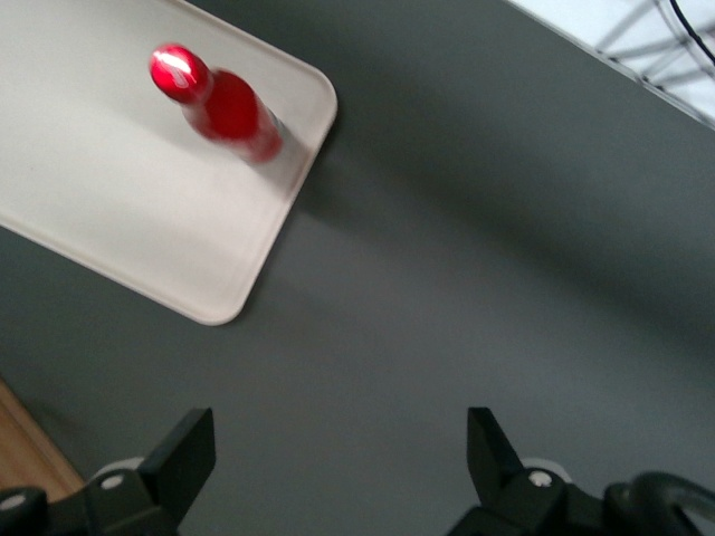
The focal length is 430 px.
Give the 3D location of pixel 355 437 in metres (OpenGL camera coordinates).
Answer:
(-0.007, -0.176, -0.447)

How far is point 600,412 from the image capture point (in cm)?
44.9

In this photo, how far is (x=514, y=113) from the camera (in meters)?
0.416

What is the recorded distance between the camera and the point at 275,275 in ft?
1.408

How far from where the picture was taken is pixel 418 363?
17.33 inches

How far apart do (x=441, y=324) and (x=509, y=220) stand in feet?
0.407

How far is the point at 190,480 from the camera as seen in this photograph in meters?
0.121

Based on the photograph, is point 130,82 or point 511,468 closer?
point 511,468

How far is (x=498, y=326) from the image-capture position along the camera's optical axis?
0.437 meters

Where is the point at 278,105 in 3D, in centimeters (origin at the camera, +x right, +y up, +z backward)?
(-8.1, 15.7, -41.2)

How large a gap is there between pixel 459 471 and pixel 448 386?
9.5 cm

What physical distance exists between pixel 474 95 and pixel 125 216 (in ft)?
1.181

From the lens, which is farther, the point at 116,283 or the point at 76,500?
the point at 116,283

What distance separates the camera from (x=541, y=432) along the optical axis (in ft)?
1.476

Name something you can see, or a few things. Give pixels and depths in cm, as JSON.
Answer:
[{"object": "bottle", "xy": [221, 102], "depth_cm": 27.3}]

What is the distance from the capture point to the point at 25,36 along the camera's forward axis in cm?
40.3

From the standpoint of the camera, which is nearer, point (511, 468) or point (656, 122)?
point (511, 468)

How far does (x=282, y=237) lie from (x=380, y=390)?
0.607 feet
